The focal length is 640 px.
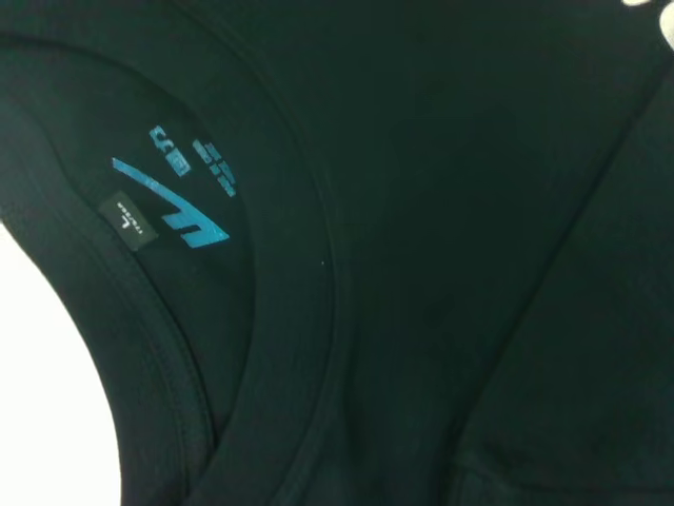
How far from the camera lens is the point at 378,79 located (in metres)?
0.20

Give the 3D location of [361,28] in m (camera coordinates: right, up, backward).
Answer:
(0.006, 0.070, -0.201)

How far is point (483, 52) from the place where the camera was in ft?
0.67

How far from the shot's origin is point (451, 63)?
0.20m

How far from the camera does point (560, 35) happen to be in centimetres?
20.2

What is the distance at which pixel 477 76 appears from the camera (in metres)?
0.20

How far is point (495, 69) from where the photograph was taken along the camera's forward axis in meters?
0.20

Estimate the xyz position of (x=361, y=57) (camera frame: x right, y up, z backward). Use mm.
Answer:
(6, 62, -203)

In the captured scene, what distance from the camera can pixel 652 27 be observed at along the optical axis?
7.91 inches

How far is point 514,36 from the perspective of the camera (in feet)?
0.66

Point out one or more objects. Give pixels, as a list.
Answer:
- neckline (293, 274)
- collar (304, 316)
